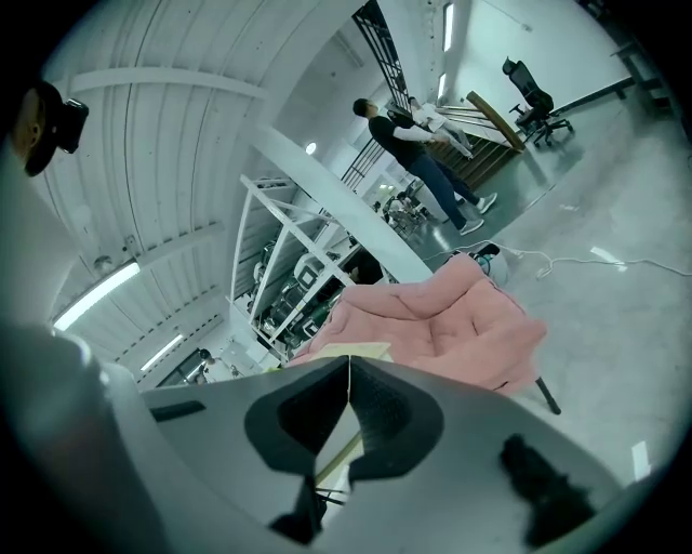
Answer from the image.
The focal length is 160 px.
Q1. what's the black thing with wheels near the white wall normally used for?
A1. sitting at a desk

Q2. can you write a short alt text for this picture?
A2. a fisheye view past a gripper's black fingertips shows a pink padded seat and people standing in a large white workspace.

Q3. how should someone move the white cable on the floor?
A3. lift it gently and coil it loosely without yanking on either end.

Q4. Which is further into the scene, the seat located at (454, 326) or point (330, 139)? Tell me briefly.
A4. Point (330, 139), by depth.

